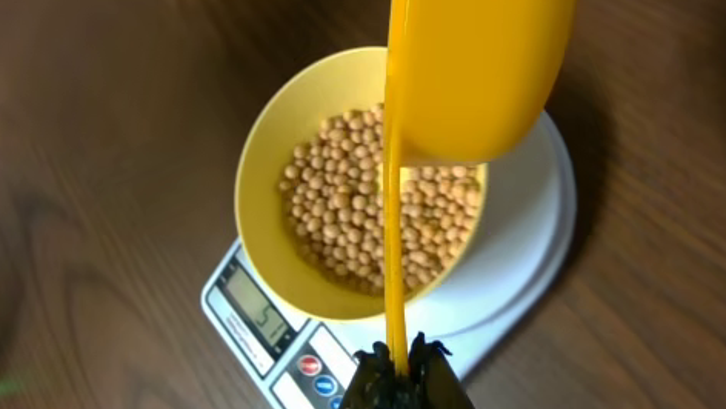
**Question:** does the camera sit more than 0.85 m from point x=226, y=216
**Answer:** no

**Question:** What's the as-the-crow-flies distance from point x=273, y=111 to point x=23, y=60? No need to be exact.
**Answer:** 0.39 m

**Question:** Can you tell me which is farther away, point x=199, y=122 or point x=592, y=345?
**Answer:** point x=199, y=122

